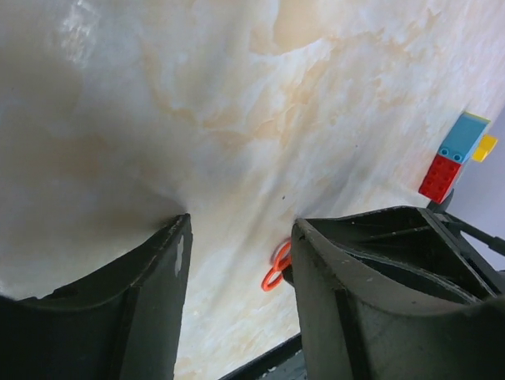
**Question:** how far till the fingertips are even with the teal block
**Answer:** 242 millimetres more.

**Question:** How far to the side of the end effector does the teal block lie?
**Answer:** Probably 277 millimetres to the right.

